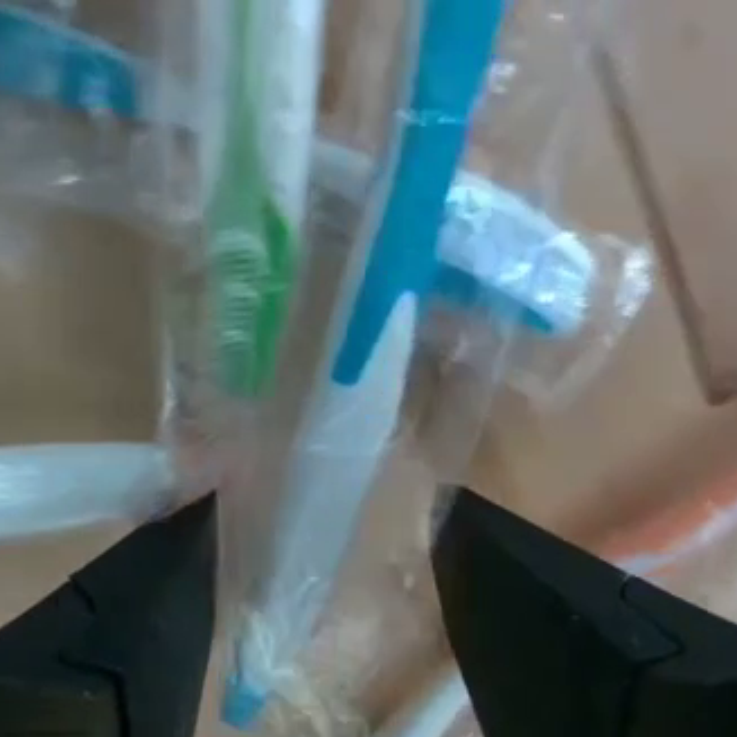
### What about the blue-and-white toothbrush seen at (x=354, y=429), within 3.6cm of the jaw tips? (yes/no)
yes

